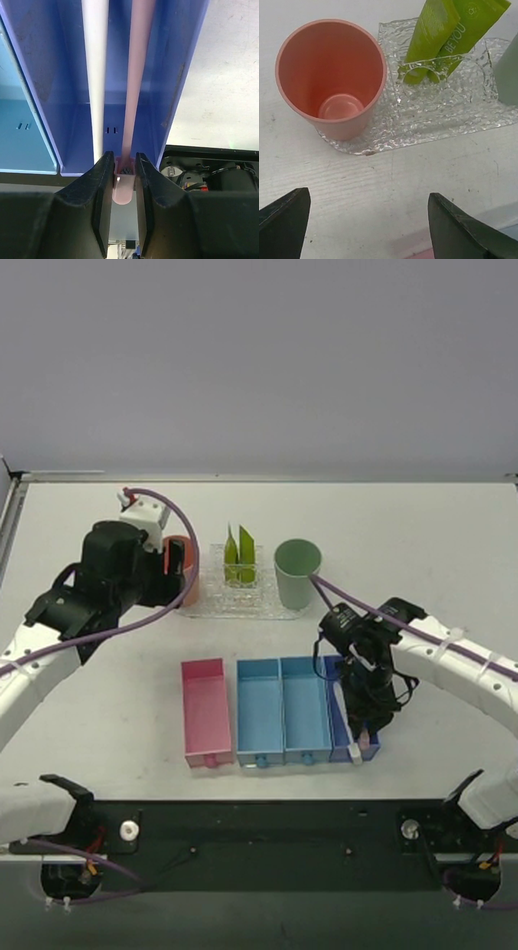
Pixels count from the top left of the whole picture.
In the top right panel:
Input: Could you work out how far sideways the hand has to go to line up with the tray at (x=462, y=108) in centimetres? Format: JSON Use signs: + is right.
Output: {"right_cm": 10.8}
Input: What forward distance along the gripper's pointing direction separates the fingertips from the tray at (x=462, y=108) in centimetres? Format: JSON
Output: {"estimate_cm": 20.9}
